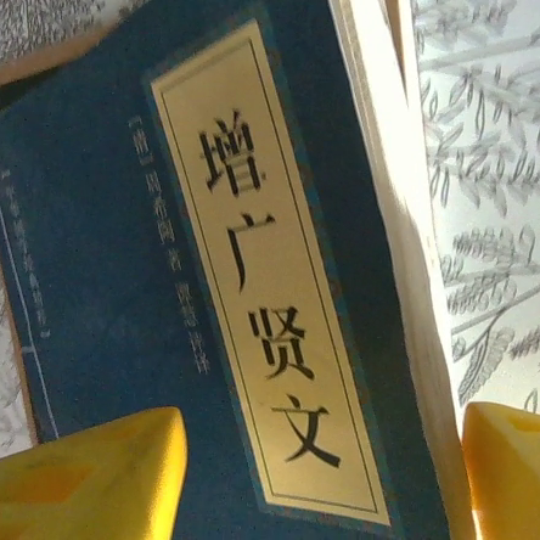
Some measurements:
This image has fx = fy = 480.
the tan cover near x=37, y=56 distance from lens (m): 0.139
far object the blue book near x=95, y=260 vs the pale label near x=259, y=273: blue book
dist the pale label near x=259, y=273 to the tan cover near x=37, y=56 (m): 0.108
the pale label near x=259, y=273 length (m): 0.090
